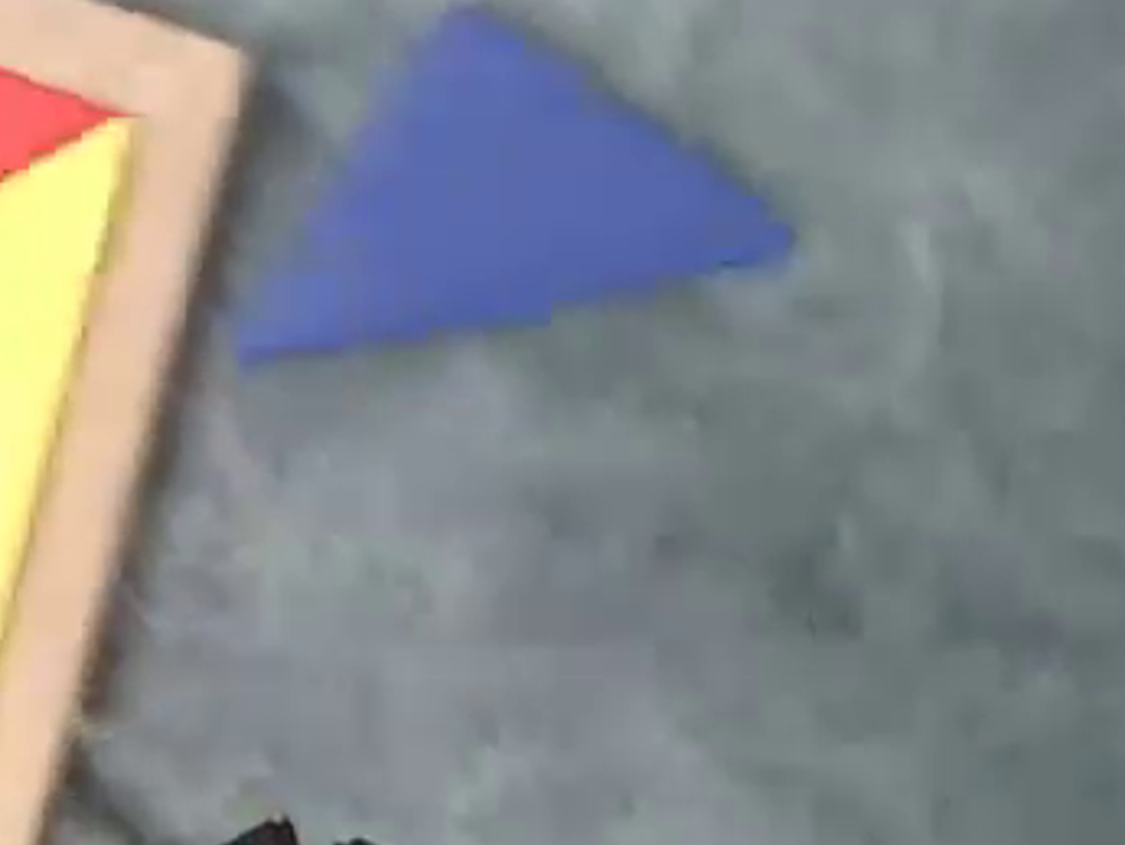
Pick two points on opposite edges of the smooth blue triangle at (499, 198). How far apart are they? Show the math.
Actual size ≈ 3.5 cm
Edges: (470, 6), (519, 322)
Size in pixels = √((519 - 470)² + (322 - 6)²) = 320 px
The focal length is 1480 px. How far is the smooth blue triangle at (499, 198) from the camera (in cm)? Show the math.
Distance = focal length × actual size / size in pixels = 1480 × 3.5 / 320 = 16.2 cm
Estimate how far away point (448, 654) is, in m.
0.183
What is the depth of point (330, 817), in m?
0.186
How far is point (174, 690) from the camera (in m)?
0.184
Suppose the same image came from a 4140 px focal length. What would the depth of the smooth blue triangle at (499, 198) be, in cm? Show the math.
Distance = focal length × actual size / size in pixels = 4140 × 3.5 / 320 = 45.3 cm
